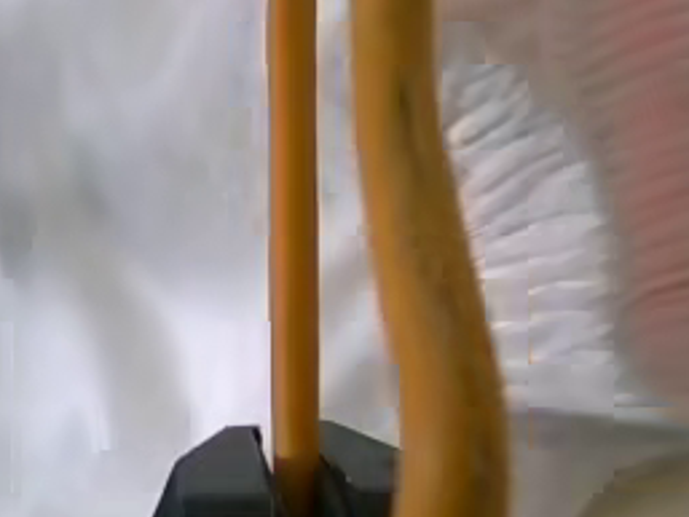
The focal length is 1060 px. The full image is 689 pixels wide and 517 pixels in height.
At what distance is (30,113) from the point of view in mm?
292

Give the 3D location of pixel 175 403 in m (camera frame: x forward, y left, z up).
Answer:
(0.229, 0.037, -0.032)

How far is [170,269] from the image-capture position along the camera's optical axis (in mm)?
238

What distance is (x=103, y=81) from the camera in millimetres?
264

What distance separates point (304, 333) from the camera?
0.285 feet

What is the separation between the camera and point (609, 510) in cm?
14.2

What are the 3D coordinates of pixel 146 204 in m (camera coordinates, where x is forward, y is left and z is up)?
(0.245, 0.046, 0.013)

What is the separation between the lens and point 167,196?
0.24 meters

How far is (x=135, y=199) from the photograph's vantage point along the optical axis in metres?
0.25

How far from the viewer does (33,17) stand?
29.5 cm

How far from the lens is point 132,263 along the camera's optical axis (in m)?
0.25

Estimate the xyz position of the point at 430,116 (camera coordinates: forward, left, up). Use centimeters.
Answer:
(5.8, -0.4, 0.7)
